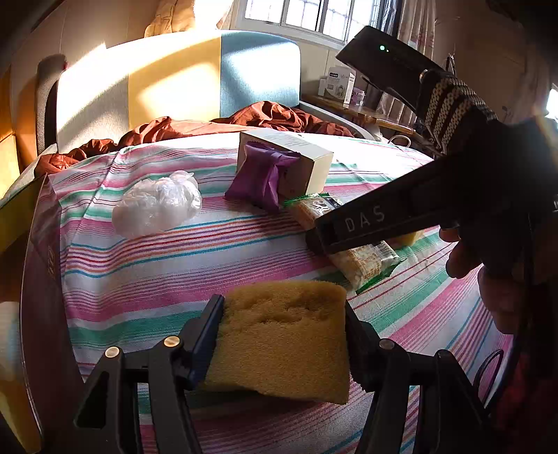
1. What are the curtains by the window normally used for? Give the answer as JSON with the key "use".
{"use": "covering the window to block light or give privacy"}
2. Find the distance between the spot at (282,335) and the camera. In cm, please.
9.0
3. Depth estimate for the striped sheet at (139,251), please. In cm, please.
13.9
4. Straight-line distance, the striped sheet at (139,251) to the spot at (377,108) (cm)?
171.7
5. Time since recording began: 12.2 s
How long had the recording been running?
12.2 seconds
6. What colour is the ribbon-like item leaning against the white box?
It is purple.
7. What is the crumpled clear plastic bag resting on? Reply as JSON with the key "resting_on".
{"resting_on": "striped cloth"}
